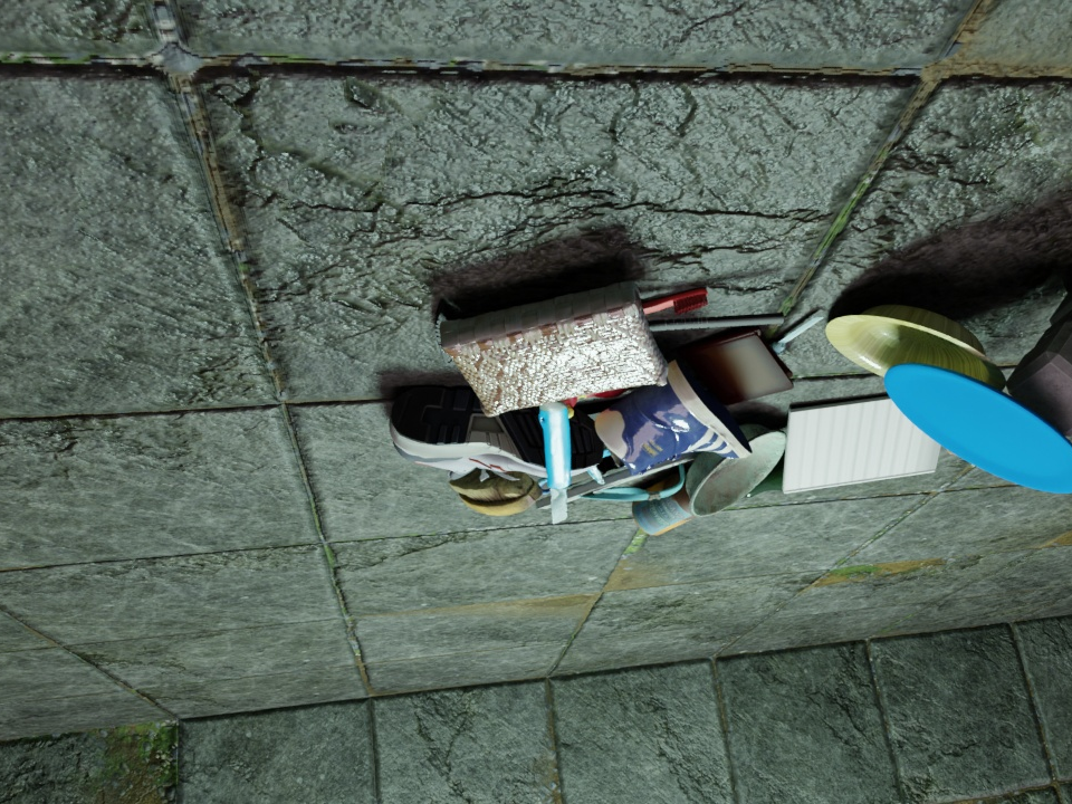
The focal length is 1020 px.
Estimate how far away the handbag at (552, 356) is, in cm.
93.2
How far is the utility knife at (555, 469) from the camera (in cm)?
107.5
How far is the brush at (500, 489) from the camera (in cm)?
123.2
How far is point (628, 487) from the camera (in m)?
1.323
